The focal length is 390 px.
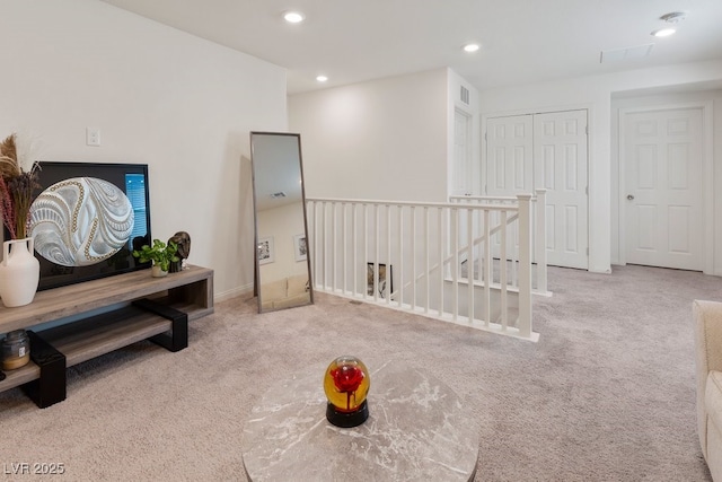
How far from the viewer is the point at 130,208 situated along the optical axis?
2.67m

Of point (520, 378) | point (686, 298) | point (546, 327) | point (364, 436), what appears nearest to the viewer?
point (364, 436)

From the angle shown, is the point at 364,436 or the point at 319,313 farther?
the point at 319,313

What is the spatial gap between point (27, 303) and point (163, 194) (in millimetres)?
1222

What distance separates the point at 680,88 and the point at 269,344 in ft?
16.7

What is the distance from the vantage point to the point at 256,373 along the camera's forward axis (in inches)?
87.9

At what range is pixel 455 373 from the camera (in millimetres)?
2219

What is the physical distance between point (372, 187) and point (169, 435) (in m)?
3.53

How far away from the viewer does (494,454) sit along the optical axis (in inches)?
61.5

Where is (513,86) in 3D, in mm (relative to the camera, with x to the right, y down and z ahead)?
(1966, -1988, 5062)

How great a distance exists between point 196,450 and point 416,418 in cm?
97

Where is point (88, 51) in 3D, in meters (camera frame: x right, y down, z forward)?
(-1.76, -1.23, 2.54)

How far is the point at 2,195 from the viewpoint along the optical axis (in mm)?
2016

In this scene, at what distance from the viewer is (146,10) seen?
2.73 m

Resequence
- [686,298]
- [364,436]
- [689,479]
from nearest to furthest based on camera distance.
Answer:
[364,436], [689,479], [686,298]

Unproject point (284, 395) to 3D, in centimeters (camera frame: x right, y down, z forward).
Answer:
(-26, 52, 132)

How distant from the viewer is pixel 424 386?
137 cm

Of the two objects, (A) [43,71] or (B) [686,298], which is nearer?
(A) [43,71]

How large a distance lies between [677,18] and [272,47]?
3.22m

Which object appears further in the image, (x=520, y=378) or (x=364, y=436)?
(x=520, y=378)

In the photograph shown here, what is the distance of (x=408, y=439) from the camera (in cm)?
110

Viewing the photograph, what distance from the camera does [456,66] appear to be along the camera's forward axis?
4.11 m

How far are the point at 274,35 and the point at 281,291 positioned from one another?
6.97 feet
